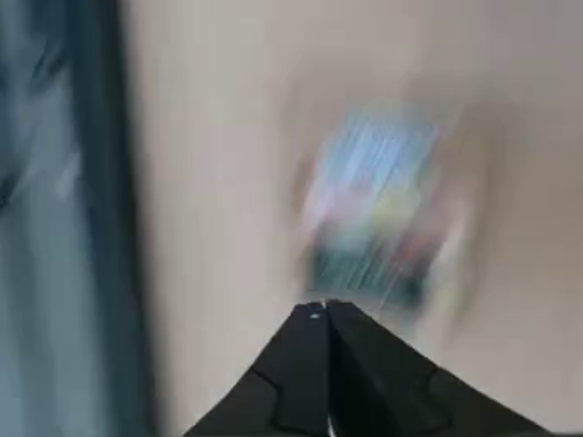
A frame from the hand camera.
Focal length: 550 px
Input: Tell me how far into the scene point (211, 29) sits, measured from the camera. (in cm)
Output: It's roughly 19.4 centimetres from the lens.
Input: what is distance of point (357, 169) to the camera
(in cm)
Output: I'd estimate 18.0 centimetres.
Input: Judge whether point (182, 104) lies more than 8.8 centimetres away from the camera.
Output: Yep
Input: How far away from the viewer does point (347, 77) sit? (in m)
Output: Its depth is about 0.176 metres.
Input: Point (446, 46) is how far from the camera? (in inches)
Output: 6.4 inches, roughly.
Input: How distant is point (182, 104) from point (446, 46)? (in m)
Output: Around 0.096 metres.
